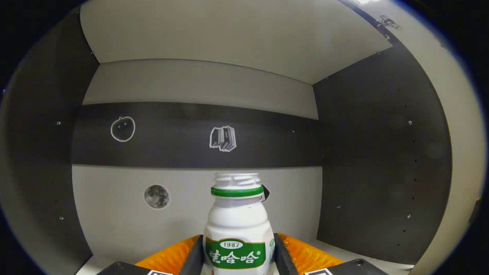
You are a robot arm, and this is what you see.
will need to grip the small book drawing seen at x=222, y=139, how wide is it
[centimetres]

It measures about 4.2 cm.

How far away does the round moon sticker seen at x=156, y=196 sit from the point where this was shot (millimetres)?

About 226 mm from the camera.

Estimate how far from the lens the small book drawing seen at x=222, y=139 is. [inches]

I'd estimate 10.4 in.

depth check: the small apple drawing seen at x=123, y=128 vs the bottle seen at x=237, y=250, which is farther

I'd go with the small apple drawing.

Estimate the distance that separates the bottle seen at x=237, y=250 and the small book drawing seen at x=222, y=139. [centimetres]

~19.8 cm

